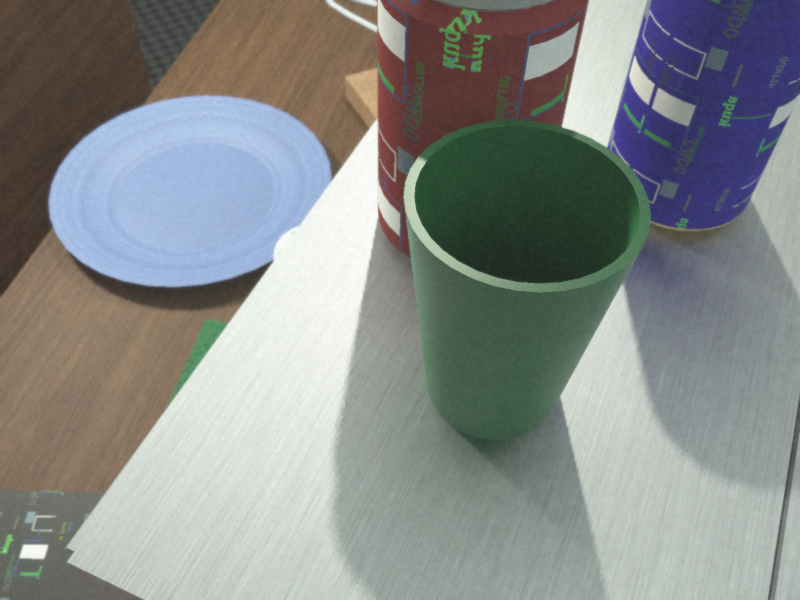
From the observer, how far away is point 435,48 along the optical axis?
260 millimetres

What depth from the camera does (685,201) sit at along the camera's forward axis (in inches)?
13.55

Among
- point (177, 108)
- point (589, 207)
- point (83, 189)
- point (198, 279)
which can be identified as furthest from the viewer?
point (177, 108)

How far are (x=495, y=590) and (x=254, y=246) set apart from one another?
20.66 inches

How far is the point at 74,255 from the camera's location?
71.8 centimetres

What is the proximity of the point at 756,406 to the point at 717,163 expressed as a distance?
0.096m

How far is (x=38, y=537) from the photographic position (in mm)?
568

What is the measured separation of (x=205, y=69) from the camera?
92.4cm

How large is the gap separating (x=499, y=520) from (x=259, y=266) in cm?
47.6

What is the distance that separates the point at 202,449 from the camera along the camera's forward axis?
29.0 cm

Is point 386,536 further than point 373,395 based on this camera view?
No

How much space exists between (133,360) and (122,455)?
0.285 feet

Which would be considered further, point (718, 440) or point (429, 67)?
point (718, 440)

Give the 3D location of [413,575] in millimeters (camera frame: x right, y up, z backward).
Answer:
(4, -87, -263)

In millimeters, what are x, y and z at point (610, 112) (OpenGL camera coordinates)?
(105, 93, -413)

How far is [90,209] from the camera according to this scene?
0.767 meters

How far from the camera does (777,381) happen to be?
313mm
